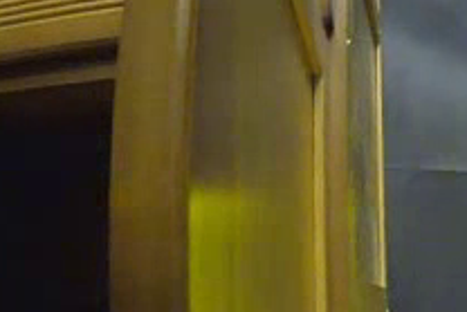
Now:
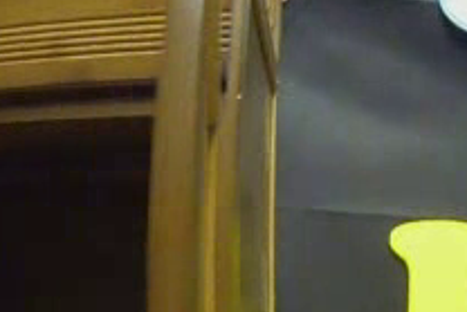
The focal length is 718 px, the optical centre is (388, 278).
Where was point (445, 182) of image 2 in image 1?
out of view
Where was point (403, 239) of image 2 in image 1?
out of view
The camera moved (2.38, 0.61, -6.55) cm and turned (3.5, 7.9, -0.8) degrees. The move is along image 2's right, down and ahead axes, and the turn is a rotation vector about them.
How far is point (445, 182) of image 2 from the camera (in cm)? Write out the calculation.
Match in image 1: out of view, so can't triangulate
Estimated depth ≈ 106.2 cm
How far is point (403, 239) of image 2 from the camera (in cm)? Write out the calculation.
Match in image 1: out of view, so can't triangulate
Estimated depth ≈ 104.3 cm
